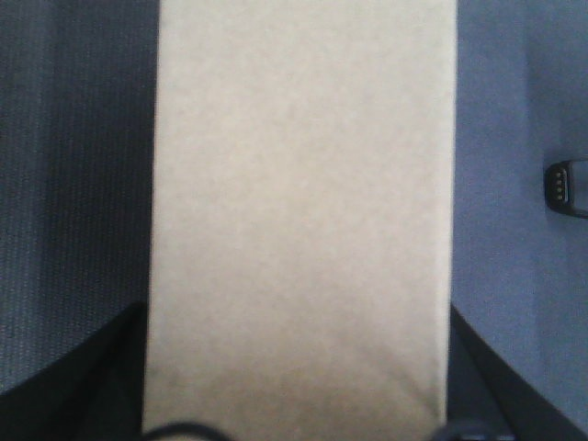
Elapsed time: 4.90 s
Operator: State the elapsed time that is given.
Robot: The elapsed time is 4.90 s.
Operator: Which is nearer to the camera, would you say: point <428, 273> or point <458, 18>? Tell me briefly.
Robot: That would be point <428, 273>.
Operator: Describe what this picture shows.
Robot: A close-up of a large beige object in front of a dark bluish textured surface, with dark gripper parts at the bottom and a small black item at the right edge.
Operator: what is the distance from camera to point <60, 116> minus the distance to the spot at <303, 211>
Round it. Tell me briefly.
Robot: Approximately 14 cm.
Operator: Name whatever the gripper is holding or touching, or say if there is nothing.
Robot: A beige, flat-looking object
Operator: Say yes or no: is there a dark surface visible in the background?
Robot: Yes
